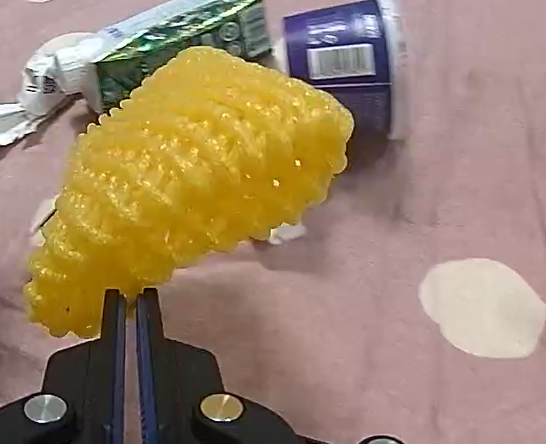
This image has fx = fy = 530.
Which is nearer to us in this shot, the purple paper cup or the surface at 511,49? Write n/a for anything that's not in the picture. The closer one is the purple paper cup.
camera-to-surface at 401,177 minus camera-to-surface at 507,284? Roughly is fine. Close to 5 centimeters.
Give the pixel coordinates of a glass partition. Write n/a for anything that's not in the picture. n/a
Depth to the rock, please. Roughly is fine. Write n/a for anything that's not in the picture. n/a
